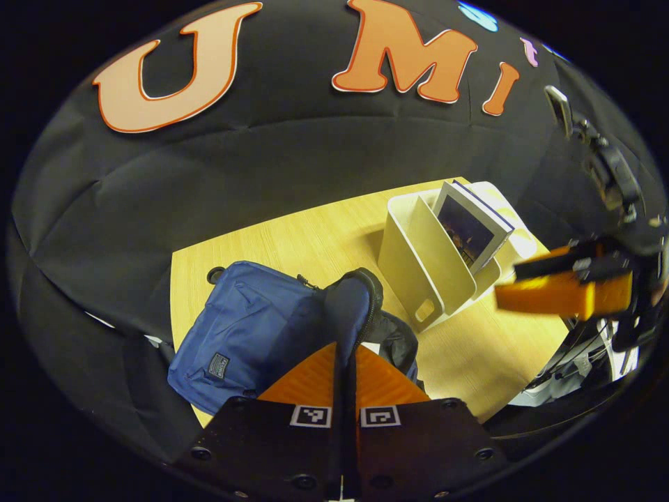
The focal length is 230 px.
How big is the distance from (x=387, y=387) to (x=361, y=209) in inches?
24.36

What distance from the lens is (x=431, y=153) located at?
607 mm

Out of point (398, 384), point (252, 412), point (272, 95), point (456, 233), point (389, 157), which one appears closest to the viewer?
point (252, 412)

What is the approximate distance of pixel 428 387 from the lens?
0.329 metres

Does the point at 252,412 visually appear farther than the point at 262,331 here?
No

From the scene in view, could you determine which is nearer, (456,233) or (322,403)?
(322,403)

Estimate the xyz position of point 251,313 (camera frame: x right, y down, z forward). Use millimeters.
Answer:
(-141, 119, 345)

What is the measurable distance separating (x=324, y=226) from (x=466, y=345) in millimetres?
496

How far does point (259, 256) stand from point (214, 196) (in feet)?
0.670

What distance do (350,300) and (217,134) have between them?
41.4 cm

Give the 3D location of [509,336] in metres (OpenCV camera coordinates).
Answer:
(0.432, 0.238, 0.388)

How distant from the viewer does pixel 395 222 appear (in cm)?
38.9

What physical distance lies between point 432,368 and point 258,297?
1.209ft

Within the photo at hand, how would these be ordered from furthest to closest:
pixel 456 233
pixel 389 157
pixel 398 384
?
1. pixel 389 157
2. pixel 456 233
3. pixel 398 384

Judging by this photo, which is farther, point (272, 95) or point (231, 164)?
point (231, 164)

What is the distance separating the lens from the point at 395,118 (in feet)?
1.461

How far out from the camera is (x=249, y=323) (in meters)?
0.333

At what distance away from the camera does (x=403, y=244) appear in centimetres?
38.6

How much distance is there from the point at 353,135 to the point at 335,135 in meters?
0.048

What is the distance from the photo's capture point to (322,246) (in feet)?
1.868

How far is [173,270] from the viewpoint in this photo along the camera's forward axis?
0.499m

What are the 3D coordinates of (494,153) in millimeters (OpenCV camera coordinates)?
(722, -512, 727)

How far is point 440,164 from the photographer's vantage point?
0.677 meters
